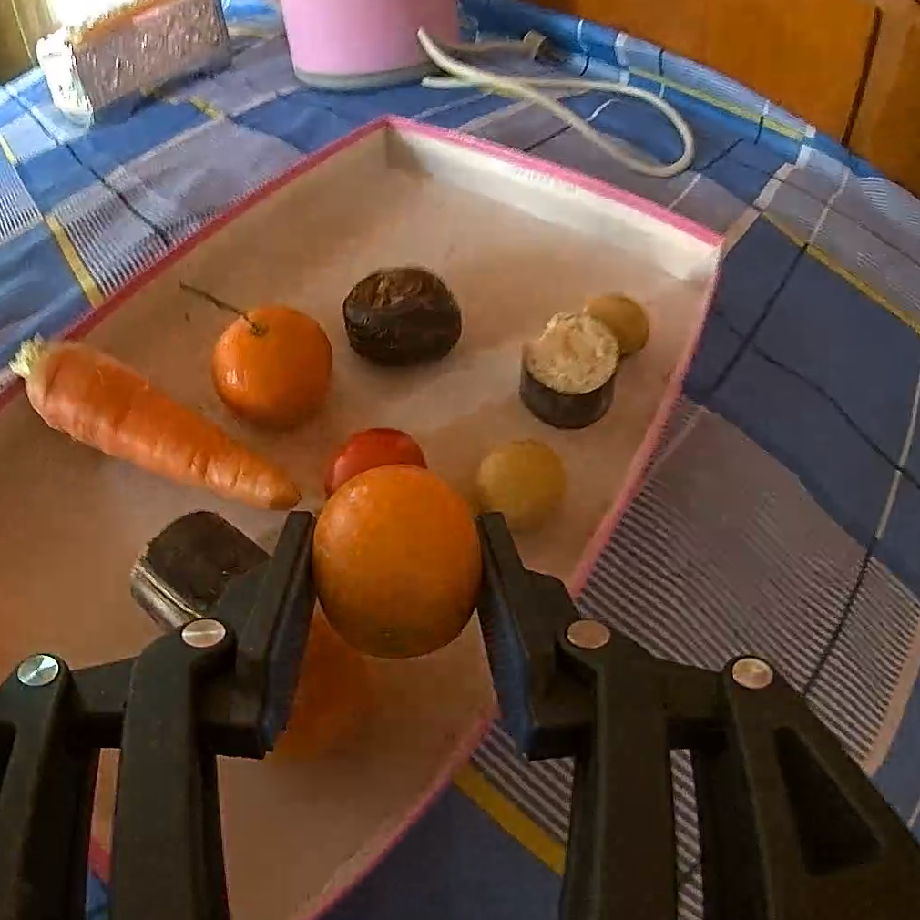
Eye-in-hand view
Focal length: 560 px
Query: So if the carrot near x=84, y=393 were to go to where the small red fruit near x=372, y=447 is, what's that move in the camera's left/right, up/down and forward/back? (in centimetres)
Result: 9.1 to the right, 1.4 down, 0.1 back
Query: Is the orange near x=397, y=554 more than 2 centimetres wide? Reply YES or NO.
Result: YES
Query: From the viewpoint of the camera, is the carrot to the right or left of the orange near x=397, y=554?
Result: left
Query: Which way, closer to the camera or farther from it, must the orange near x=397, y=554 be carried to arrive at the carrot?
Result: farther
